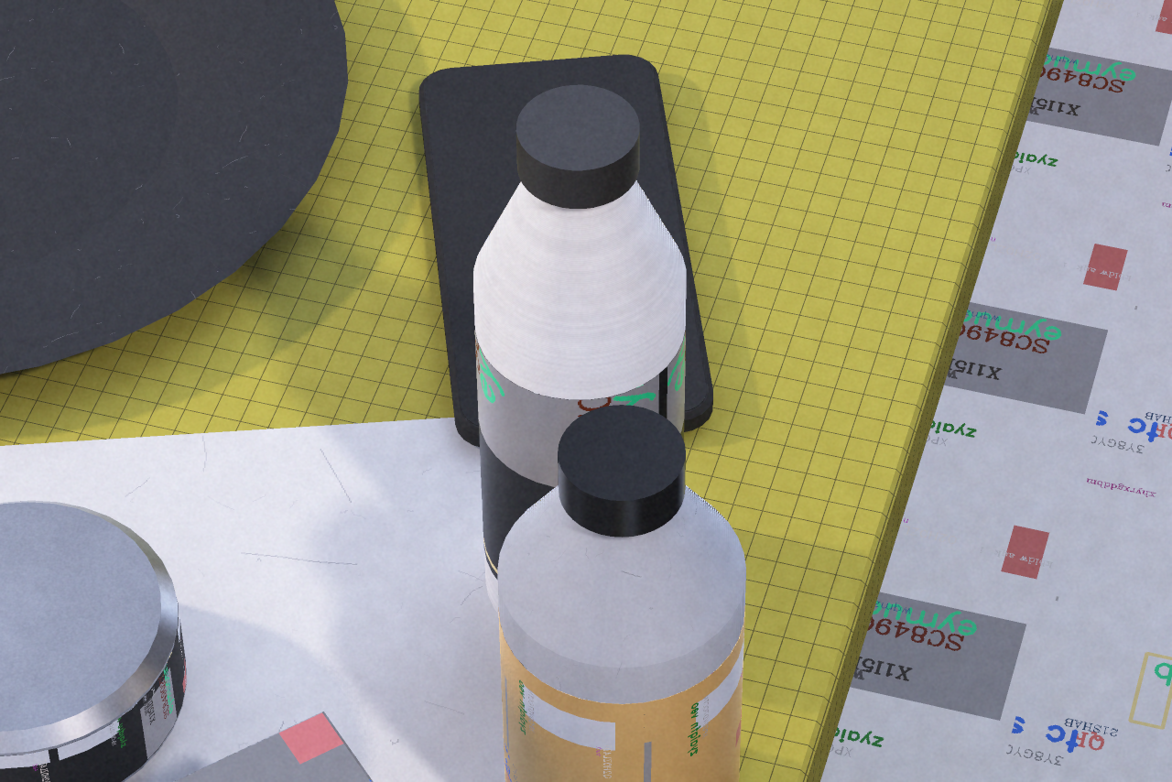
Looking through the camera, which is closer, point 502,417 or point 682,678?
point 682,678

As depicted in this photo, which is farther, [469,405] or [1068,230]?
[1068,230]

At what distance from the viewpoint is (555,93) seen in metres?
0.949

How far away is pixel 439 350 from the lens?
1.125 metres

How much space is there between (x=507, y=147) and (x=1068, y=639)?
43.60 inches

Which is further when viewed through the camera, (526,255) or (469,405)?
(469,405)

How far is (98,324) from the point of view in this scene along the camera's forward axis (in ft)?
3.647

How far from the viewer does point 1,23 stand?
1215 mm

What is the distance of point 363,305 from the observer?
1.137 meters

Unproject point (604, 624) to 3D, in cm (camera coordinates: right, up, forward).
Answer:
(0.4, -5.5, 91.7)

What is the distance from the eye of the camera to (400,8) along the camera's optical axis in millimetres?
1224

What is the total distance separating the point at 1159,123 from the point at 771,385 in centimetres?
142.9

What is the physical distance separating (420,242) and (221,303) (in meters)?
0.063

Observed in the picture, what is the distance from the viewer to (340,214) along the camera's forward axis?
1162 mm

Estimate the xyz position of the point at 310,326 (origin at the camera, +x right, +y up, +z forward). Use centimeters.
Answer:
(-8.0, 1.9, 113.2)

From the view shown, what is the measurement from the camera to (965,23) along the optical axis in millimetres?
1217

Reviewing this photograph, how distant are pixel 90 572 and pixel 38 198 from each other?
0.178 m
